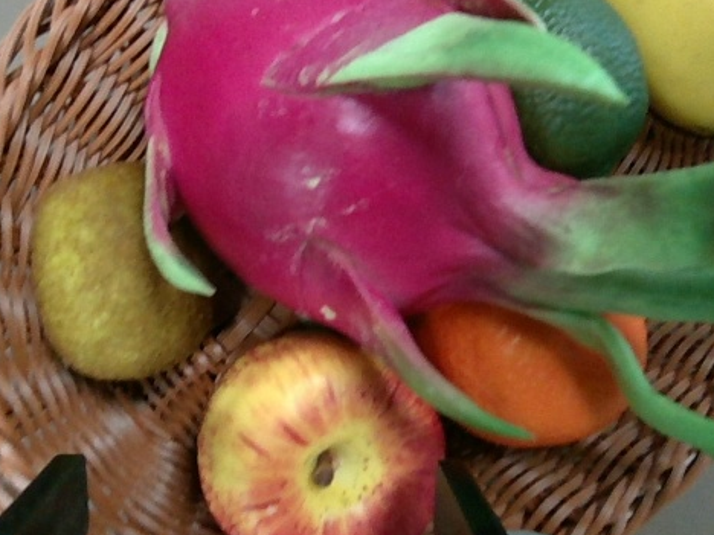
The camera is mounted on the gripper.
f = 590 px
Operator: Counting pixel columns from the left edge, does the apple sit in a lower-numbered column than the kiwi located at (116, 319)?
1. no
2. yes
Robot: 1. no
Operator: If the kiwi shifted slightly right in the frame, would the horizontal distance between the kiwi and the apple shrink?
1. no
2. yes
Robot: 2. yes
